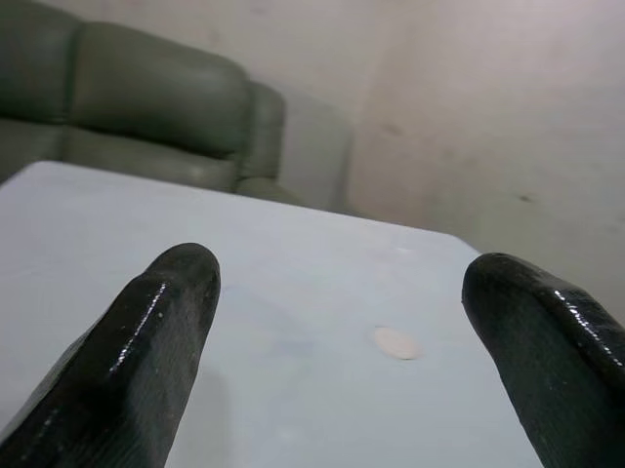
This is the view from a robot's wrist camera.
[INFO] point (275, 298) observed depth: 0.377 m.
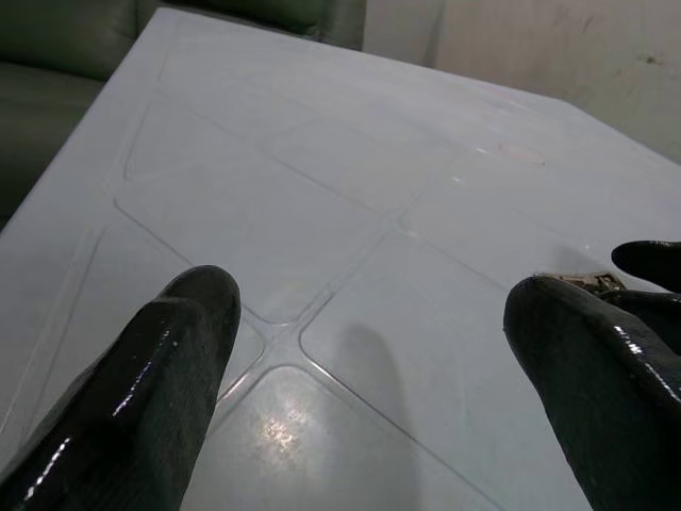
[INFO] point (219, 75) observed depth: 0.405 m.
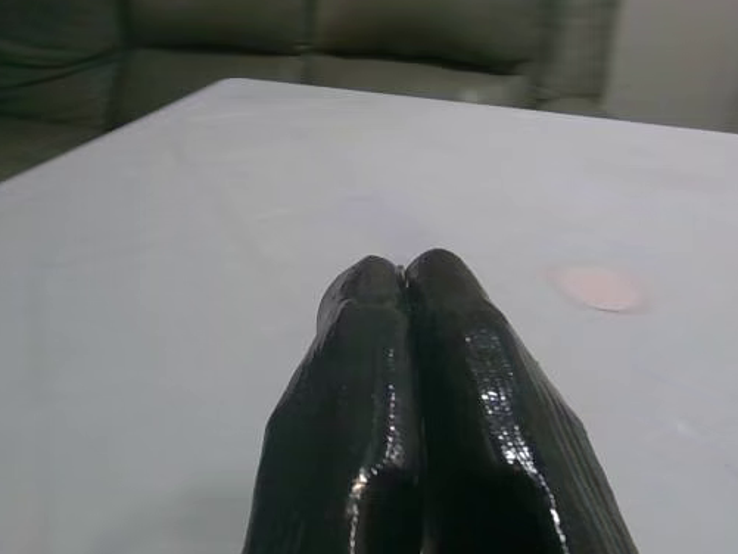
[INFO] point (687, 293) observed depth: 0.318 m.
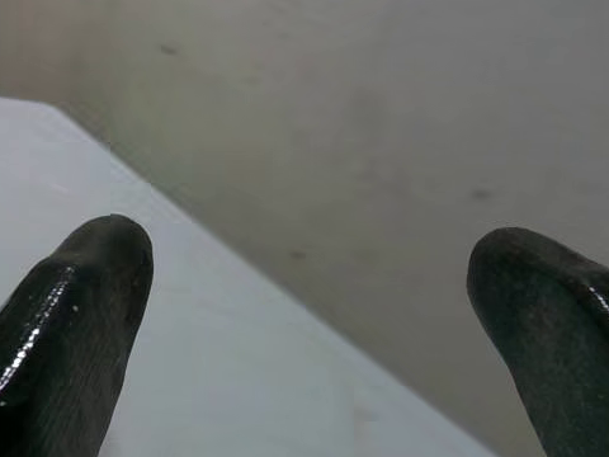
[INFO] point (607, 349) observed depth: 0.068 m.
